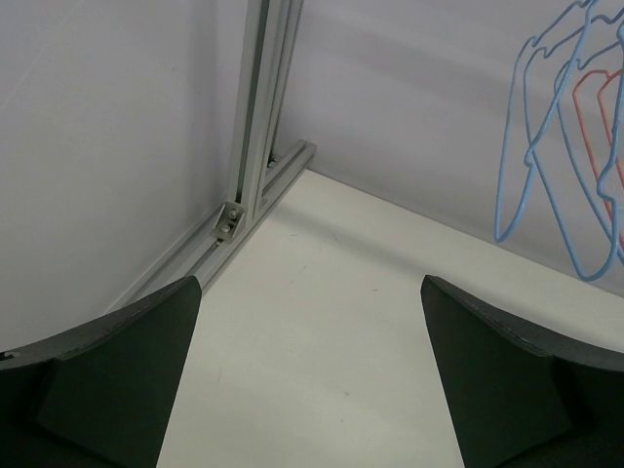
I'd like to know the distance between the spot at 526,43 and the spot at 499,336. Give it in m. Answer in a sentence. The segment joining the spot at 526,43 and the spot at 499,336 has a length of 0.673 metres.
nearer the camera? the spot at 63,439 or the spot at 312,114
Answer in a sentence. Comparing the spot at 63,439 and the spot at 312,114, the smaller distance from the camera belongs to the spot at 63,439.
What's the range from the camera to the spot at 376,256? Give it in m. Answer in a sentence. Seen from the camera, the spot at 376,256 lies at a depth of 0.659 metres.
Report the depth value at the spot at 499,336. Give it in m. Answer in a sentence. Relative to the camera, the spot at 499,336 sits at a depth of 0.088 metres.
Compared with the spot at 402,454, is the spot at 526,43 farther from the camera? Yep
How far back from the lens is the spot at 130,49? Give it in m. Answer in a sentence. The z-distance from the camera to the spot at 130,49 is 0.361 metres.
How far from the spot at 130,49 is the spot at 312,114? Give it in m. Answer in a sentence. Going straight from the spot at 312,114 to the spot at 130,49 covers 0.460 metres.
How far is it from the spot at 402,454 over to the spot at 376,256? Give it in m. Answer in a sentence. The spot at 402,454 and the spot at 376,256 are 0.318 metres apart.
